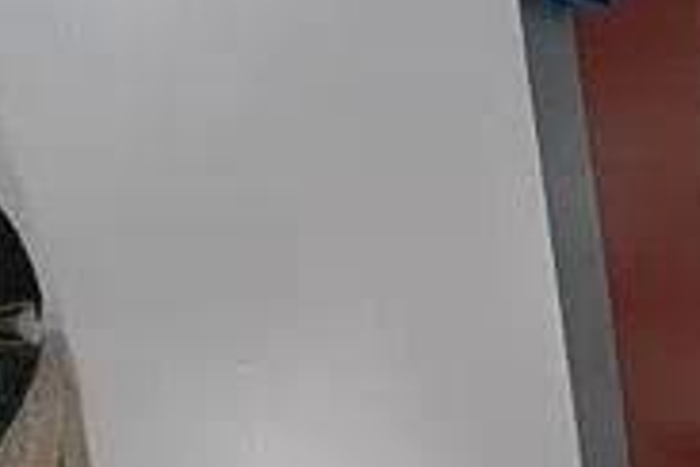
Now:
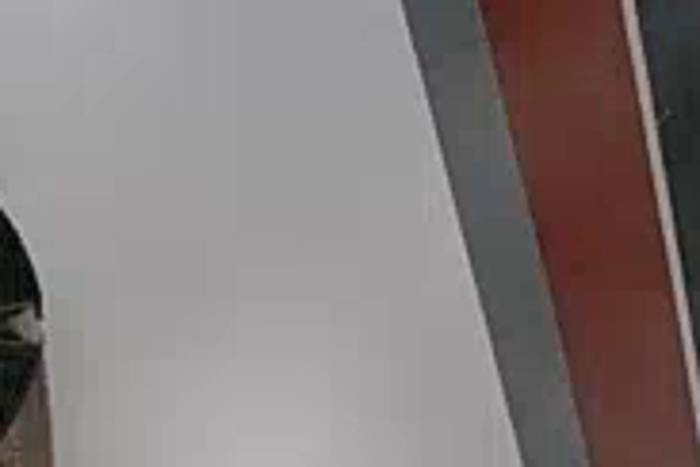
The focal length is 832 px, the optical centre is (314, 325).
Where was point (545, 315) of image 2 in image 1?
[608, 376]
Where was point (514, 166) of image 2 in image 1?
[594, 221]
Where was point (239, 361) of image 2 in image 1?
out of view
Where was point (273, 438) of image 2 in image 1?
out of view
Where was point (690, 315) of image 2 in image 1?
out of view
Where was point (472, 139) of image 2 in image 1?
[555, 191]
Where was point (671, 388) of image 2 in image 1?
out of view
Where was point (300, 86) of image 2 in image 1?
[430, 198]
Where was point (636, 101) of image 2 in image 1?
out of view
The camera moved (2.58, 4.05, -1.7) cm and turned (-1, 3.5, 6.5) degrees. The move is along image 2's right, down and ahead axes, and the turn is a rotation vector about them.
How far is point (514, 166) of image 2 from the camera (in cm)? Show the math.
Same point in image 1: (594, 221)
Lens distortion: small
Corrected for the turn = (594, 221) rotated by (1, -3.5, -6.5) degrees = (525, 181)
Parallax in y = 181 - 166 = 15 px
Pixels from centre = 181 - 325 = -144 px
Depth = (focal length × move down - pixels from centre × move ahead) / parallax = (832 × 4.05 - (-144) × (-1.7)) / 15 = (3369.6 - 244.8) / 15 = 3124.8 / 15 = 208.3 cm
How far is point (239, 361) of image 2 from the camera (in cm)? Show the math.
Same point in image 1: out of view, so can't triangulate
Estimated depth ≈ 32.5 cm
